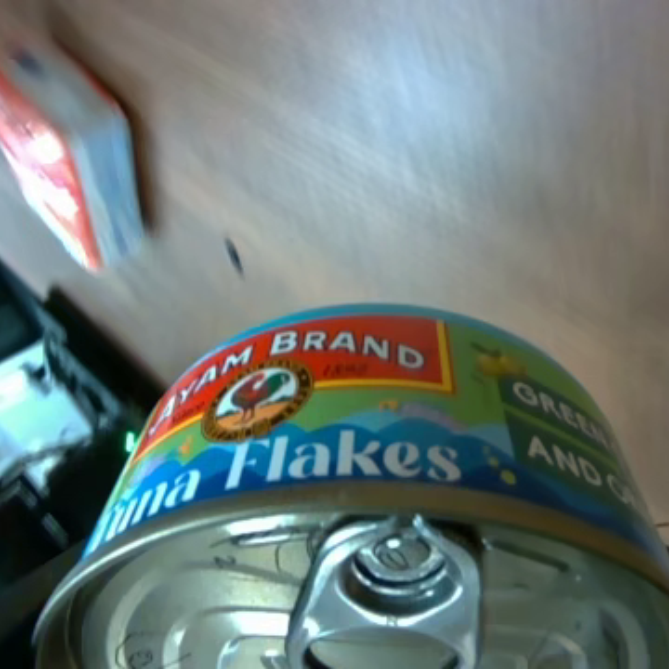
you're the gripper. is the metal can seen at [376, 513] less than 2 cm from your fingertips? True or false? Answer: False.
